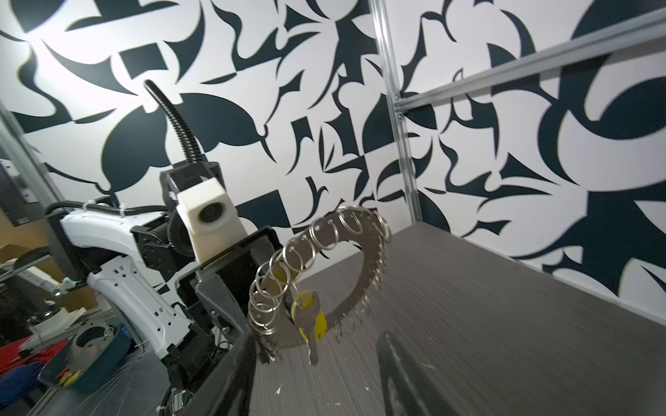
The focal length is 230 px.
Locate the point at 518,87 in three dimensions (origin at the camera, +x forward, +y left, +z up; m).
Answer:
(0.468, -0.403, 0.232)

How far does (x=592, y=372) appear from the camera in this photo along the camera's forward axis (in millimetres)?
337

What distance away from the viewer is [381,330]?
512mm

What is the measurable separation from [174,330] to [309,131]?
60.9cm

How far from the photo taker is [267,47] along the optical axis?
26.84 inches

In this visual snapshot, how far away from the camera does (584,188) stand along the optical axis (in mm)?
427

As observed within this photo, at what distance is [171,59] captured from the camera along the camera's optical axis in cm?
62.6

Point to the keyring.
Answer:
(374, 252)

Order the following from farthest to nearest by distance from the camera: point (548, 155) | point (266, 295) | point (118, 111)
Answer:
point (118, 111) → point (548, 155) → point (266, 295)

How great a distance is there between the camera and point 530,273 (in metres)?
0.519

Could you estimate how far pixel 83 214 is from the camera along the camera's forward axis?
0.401m

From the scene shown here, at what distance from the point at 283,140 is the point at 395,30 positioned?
0.468 metres

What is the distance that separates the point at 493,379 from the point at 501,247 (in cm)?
37.2

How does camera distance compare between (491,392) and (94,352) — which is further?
(94,352)

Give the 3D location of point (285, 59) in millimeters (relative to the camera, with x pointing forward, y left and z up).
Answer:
(702, 98, 427)

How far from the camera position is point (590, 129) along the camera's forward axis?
394 mm

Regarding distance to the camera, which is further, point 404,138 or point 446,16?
point 404,138

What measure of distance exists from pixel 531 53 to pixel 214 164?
1.909ft
